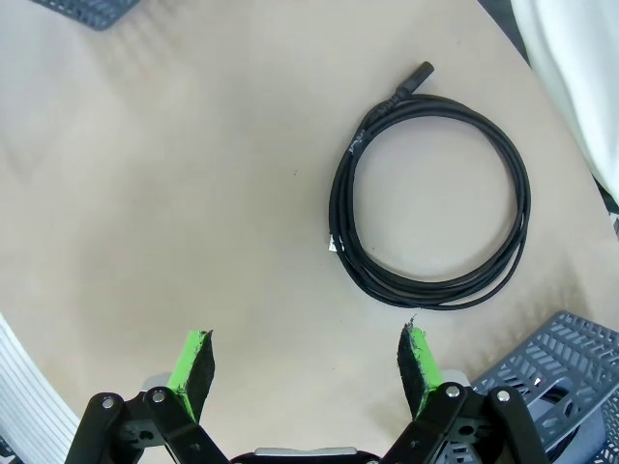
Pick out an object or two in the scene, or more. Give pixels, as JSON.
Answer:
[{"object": "cable", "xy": [334, 207]}]

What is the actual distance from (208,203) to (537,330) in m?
0.316

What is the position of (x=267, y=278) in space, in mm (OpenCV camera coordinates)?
(-33, 32, 275)

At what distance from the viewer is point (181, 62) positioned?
252 millimetres

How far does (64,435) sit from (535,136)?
0.866 metres

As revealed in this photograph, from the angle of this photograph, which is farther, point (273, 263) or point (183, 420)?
point (273, 263)

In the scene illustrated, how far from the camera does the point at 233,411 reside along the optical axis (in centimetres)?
29.5

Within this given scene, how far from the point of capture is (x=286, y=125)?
0.257m

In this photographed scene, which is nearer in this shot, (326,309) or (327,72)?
(327,72)

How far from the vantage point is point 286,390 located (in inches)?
11.37

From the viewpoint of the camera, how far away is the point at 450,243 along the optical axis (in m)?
0.265

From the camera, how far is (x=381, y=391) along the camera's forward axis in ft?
0.938

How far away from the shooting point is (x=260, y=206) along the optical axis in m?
0.267

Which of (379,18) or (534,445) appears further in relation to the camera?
(379,18)

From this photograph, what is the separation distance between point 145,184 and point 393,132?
0.204 metres

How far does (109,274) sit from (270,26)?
0.255m

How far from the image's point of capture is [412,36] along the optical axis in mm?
242

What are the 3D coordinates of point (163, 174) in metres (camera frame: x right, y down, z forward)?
(-0.118, -0.053, 0.266)
